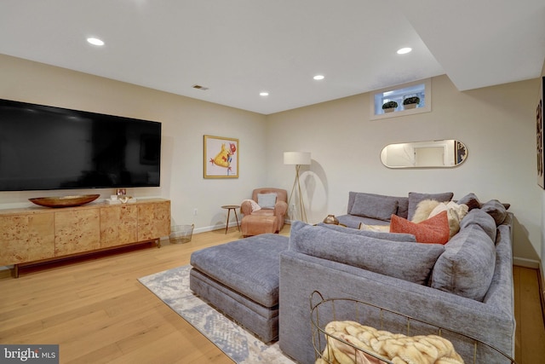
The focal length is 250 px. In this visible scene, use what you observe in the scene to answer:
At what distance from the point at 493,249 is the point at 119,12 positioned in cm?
309

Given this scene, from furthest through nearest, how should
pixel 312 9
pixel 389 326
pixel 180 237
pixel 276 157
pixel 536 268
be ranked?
pixel 276 157 > pixel 180 237 > pixel 536 268 > pixel 312 9 > pixel 389 326

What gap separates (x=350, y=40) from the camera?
2533 millimetres

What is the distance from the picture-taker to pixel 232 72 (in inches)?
133

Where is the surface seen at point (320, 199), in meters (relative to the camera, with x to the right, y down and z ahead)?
(0.95, 0.34, 5.05)

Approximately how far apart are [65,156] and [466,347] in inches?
164

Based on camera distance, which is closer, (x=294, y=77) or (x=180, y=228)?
(x=294, y=77)

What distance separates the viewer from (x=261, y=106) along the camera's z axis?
5.14 metres

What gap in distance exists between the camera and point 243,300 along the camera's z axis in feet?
6.15

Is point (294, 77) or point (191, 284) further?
point (294, 77)

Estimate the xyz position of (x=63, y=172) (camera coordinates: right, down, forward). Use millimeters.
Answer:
(-2658, -119, 3238)

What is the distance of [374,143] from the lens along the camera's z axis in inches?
169

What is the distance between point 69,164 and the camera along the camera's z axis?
3.27 meters

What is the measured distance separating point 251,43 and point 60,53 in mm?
2172

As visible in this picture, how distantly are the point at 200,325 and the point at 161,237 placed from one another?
8.18 ft

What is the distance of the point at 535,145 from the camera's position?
3025 millimetres

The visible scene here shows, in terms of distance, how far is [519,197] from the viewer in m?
3.15

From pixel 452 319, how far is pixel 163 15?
9.19 ft

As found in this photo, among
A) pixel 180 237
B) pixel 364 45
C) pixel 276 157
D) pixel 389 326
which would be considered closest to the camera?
pixel 389 326

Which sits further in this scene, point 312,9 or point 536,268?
point 536,268

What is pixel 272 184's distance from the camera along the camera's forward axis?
19.5 ft

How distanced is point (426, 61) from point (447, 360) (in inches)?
129

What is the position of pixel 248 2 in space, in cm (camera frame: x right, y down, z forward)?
(-19, -141, 200)
